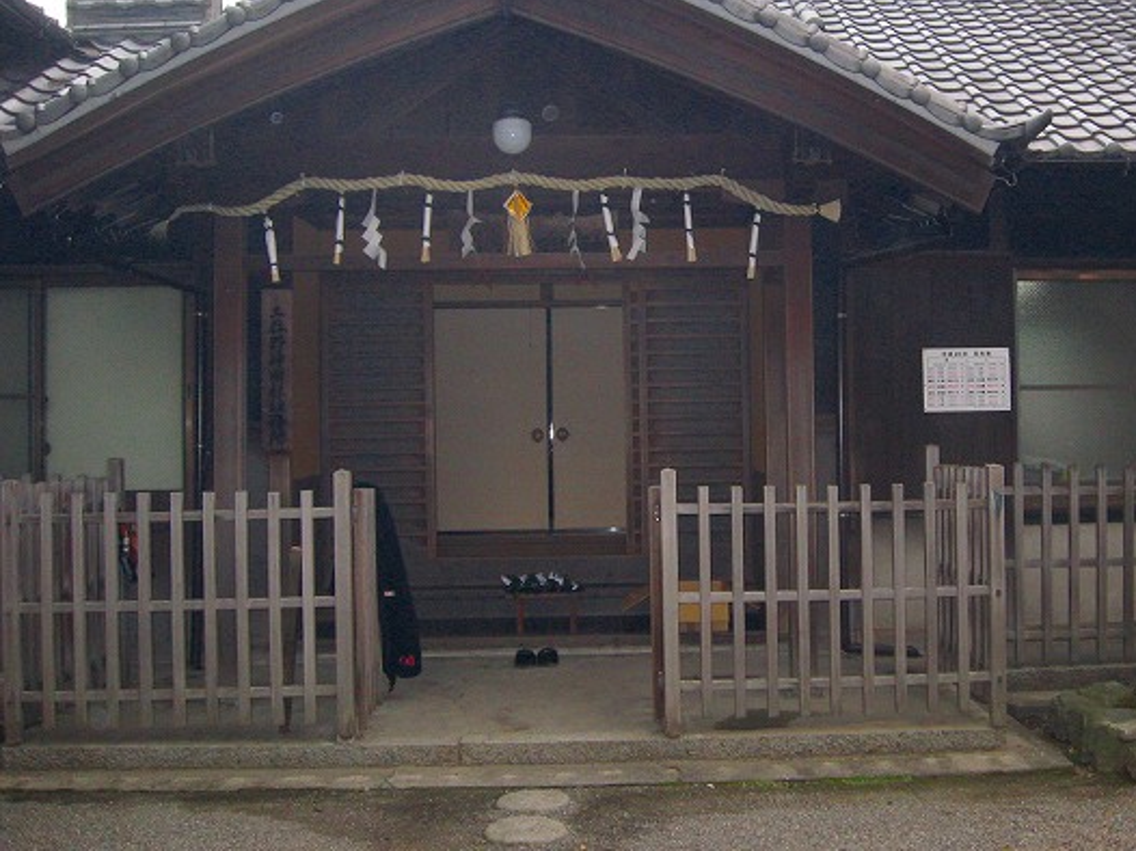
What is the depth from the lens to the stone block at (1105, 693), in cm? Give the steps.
Edge pixels: (1079, 692), (1132, 692)
True size across the line of sight ≈ 29.8 cm
Apparent size = 1132 - 1079 = 53 px
Focal length ≈ 1310 px
Depth = focal length * true size / apparent size = 1310 * 29.8 / 53 = 736.6 cm
